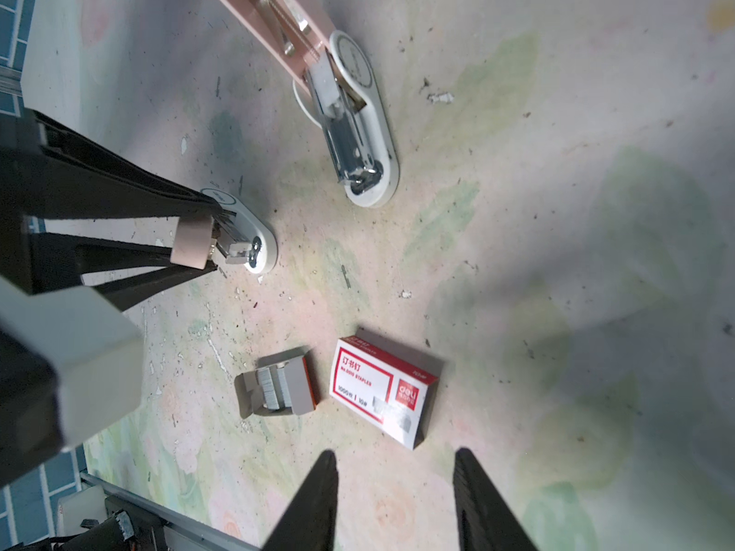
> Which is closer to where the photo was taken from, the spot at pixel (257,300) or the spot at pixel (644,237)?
the spot at pixel (644,237)
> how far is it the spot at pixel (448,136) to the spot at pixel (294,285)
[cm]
11.8 centimeters
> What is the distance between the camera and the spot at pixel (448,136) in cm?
12.6 centimeters
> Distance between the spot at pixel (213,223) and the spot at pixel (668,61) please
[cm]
19.8 centimeters
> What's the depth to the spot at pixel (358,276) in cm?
16.0 centimeters
